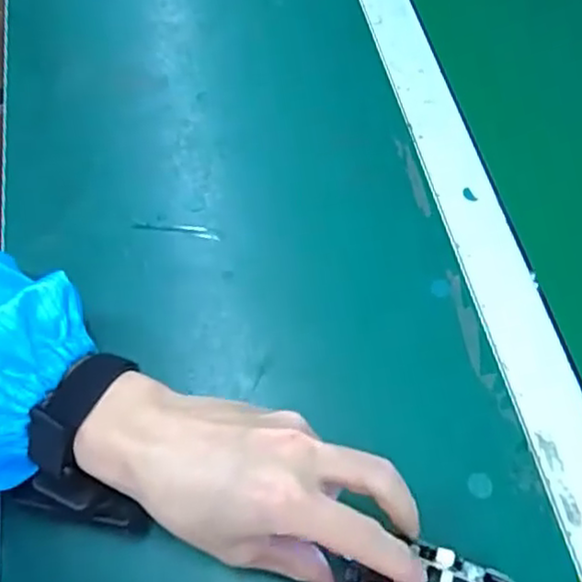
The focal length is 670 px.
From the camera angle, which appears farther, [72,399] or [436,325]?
[436,325]

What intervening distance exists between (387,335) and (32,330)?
20.9cm

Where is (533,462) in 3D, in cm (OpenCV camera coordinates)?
(13.8, 9.4, 39.9)

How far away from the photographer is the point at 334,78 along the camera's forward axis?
517mm

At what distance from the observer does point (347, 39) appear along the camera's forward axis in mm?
532

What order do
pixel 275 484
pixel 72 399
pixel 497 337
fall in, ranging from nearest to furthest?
pixel 275 484, pixel 72 399, pixel 497 337

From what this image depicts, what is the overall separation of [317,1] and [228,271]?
276 mm

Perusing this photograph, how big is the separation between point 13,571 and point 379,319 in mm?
247

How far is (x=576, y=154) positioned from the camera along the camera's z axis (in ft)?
2.212

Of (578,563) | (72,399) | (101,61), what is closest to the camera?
(72,399)

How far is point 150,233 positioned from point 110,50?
17.8 cm

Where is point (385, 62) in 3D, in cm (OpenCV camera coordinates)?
(7.6, -18.5, 51.7)

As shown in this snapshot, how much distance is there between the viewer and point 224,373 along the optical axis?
16.40 inches

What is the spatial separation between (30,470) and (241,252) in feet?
0.588

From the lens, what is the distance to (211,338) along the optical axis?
0.425 metres

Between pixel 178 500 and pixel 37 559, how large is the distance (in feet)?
0.420

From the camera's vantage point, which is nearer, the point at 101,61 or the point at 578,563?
the point at 578,563

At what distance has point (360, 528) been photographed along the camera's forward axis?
0.310m

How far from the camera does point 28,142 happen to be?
47.4cm

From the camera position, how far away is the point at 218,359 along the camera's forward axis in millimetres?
420

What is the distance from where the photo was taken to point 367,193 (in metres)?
0.472

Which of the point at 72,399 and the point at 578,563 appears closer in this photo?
the point at 72,399

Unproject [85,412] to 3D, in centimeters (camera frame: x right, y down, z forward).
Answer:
(-9.7, 5.4, 32.7)
